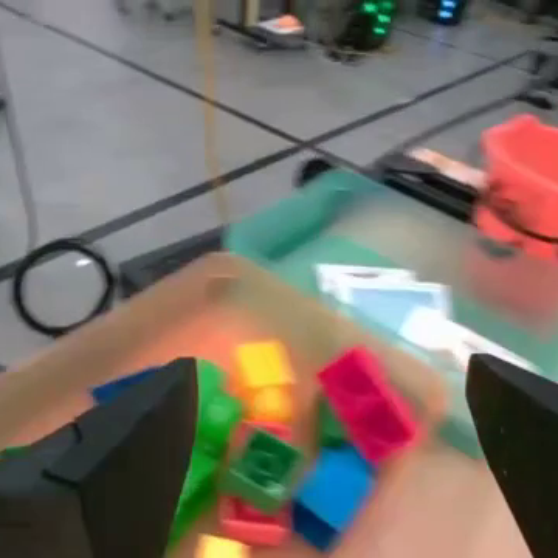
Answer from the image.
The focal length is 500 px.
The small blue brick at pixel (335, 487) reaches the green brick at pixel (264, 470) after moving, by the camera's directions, 0.038 metres to the left, 0.011 metres up and 0.006 metres back.
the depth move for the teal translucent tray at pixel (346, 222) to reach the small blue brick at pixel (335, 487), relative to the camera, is closer
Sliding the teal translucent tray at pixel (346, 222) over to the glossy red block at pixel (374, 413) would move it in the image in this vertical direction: down.
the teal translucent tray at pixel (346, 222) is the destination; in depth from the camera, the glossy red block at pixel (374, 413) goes farther
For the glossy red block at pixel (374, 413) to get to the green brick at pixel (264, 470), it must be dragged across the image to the left.
